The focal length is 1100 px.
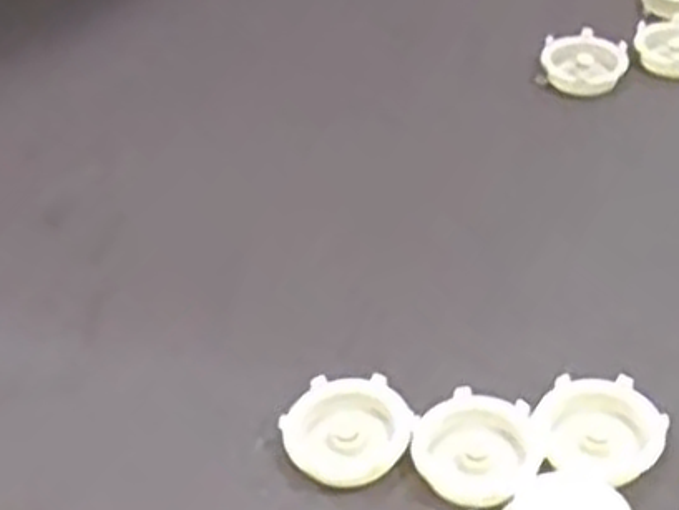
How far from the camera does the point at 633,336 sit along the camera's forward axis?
56.5 centimetres

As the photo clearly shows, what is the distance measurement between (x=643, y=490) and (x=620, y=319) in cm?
11.0

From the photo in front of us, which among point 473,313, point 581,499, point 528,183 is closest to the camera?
point 581,499

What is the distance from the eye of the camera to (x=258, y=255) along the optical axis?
0.622 metres

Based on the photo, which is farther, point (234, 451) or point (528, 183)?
point (528, 183)

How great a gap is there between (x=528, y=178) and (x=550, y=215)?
0.122 feet

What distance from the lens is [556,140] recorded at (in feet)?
2.328

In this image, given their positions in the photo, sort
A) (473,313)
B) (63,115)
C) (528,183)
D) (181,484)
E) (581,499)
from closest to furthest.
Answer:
(581,499)
(181,484)
(473,313)
(528,183)
(63,115)

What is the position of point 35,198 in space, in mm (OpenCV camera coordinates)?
(-185, -35, 681)

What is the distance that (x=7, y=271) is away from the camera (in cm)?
62.9

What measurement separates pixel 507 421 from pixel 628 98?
31.5cm

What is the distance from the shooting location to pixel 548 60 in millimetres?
761

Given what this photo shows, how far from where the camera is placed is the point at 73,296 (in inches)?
24.33

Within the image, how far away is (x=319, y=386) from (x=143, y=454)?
0.090 meters

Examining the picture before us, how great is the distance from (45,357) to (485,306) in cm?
23.5

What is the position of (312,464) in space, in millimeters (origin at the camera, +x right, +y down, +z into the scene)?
(-12, 97, 510)

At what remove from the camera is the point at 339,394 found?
53.5cm

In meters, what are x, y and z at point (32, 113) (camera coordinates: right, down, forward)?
(-0.209, -0.096, 0.758)

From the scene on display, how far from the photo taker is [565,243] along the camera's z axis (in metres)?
0.629

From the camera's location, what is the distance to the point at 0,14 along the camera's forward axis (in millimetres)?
879

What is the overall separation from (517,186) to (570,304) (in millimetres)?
107

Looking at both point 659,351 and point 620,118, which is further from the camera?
point 620,118
